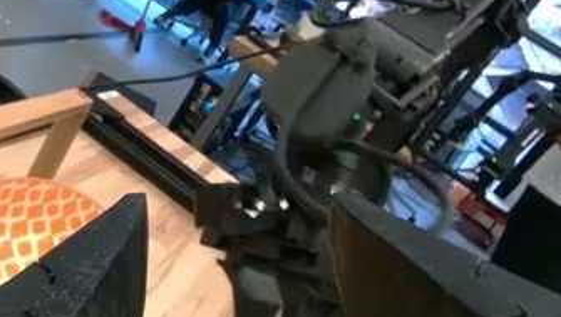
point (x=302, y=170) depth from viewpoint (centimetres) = 36
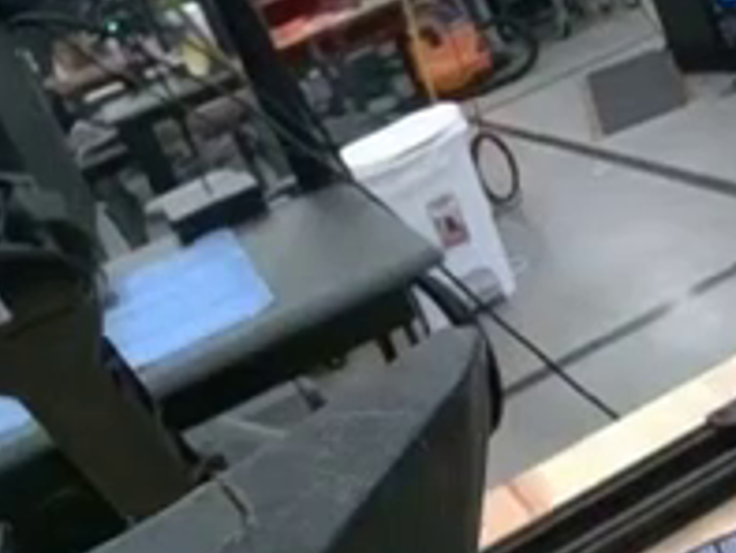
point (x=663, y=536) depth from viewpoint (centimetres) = 79
